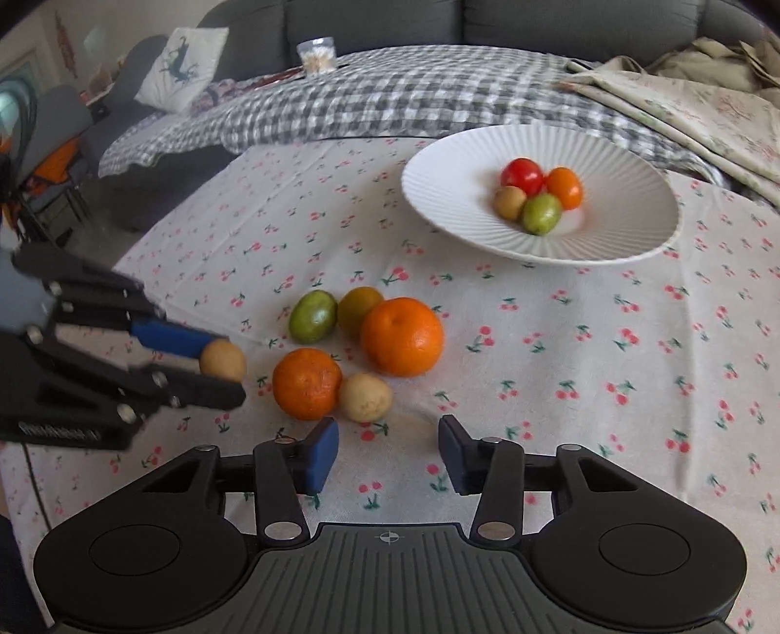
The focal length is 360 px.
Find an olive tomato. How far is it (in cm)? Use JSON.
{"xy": [359, 307], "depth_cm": 20.4}
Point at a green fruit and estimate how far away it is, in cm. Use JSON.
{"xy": [312, 316], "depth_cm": 20.6}
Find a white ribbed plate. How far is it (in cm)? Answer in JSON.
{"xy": [634, 205], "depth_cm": 21.6}
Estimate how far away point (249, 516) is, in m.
0.147
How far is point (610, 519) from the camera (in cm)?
5.3
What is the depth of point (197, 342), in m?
0.175
